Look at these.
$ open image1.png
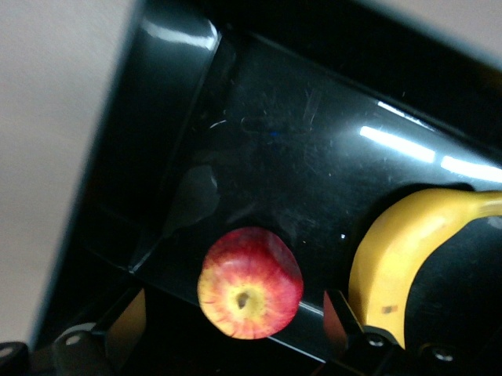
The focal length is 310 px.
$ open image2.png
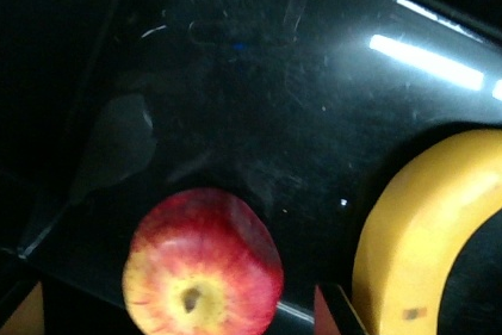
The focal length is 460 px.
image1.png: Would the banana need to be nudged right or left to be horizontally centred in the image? left
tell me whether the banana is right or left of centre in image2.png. right
